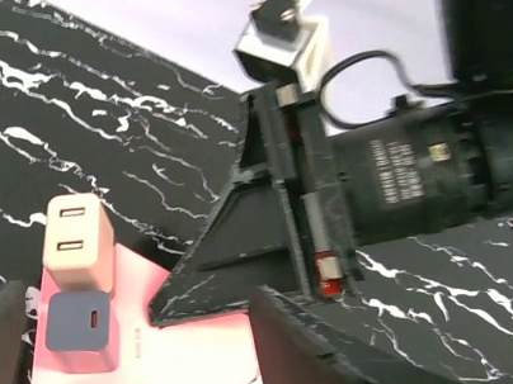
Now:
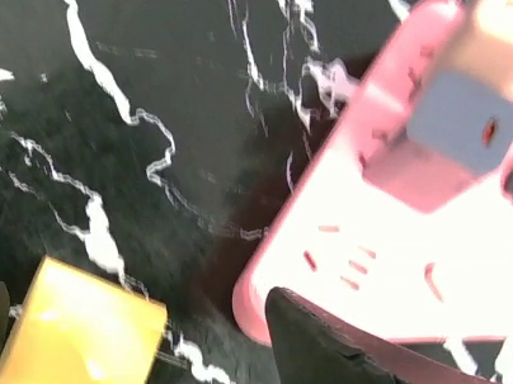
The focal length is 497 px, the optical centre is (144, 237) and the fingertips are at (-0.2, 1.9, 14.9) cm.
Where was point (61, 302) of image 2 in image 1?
out of view
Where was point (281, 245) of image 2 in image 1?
out of view
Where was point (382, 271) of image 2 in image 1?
out of view
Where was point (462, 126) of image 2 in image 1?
[77, 325]
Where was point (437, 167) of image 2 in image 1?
[80, 354]
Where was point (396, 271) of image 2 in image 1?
out of view
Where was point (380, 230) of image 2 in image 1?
out of view
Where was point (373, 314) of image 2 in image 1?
out of view
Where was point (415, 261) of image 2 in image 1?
out of view
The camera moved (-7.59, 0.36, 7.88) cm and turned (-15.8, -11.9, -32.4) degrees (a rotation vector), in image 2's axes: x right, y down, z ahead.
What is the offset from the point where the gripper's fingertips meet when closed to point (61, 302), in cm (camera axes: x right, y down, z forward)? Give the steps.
Match in image 1: out of view, so can't triangulate
Estimated depth ≈ 14.7 cm
Right of the camera = (x - centre x) × depth / focal length = (61 - 144) × 14.7 / 497 = -2.5 cm
Down from the camera = (y - centre y) × depth / focal length = (302 - 237) × 14.7 / 497 = 1.9 cm
From the fingertips = (right, down, depth) - fingertips = (-2.5, 1.9, 14.7) - (-0.2, 1.9, 14.9) = (-2.3, 0.0, -0.2) cm
Is that point where the fingertips would close? maybe
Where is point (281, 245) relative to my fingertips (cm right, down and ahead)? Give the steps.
Match in image 1: out of view, so can't triangulate
Estimated depth ≈ 16.5 cm
Right of the camera = (x - centre x) × depth / focal length = (281 - 144) × 16.5 / 497 = 4.5 cm
Down from the camera = (y - centre y) × depth / focal length = (245 - 237) × 16.5 / 497 = 0.3 cm
From the fingertips = (right, down, depth) - fingertips = (4.5, 0.3, 16.5) - (-0.2, 1.9, 14.9) = (4.7, -1.6, 1.6) cm
Is that point where the fingertips would close? no
